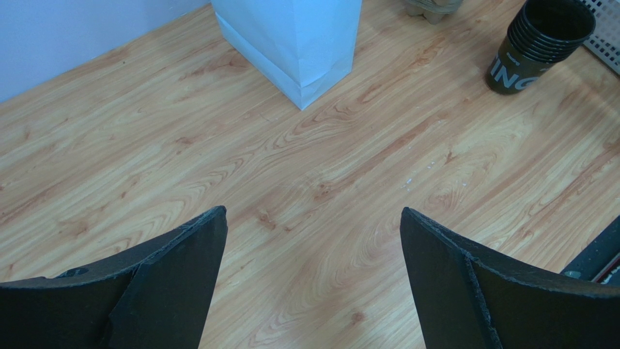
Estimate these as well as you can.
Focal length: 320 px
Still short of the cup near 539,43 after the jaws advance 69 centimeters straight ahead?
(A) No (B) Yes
A

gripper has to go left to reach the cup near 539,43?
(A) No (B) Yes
A

